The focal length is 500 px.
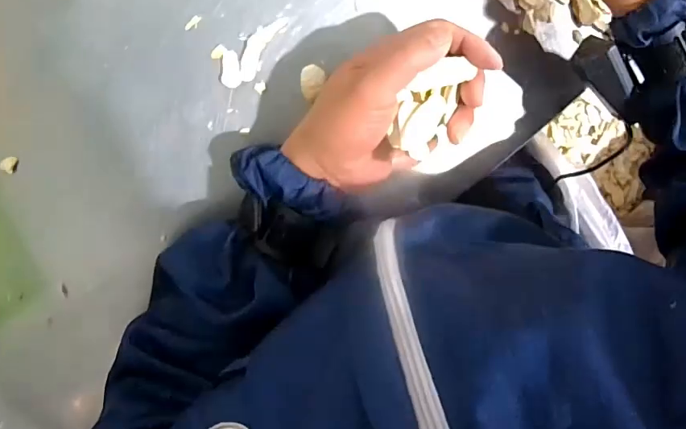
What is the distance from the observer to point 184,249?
316 millimetres

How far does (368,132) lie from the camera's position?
29.6 centimetres

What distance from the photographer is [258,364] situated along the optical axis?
25.7cm

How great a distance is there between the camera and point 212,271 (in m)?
0.303

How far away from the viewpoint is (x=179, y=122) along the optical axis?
1.149ft

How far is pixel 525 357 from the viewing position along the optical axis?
188 mm

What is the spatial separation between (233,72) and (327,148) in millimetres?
101

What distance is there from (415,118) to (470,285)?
0.389ft

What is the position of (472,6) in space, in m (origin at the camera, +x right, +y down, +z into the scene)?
(0.102, -0.162, 0.356)

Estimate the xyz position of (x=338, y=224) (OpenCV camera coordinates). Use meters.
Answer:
(-0.003, 0.007, 0.328)

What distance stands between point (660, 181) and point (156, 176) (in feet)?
1.244

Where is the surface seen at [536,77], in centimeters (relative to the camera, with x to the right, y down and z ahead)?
(16.2, -11.1, 38.1)

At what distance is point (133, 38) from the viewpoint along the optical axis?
0.327m

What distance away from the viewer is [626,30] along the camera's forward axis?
0.881ft

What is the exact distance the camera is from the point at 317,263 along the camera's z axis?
330 mm
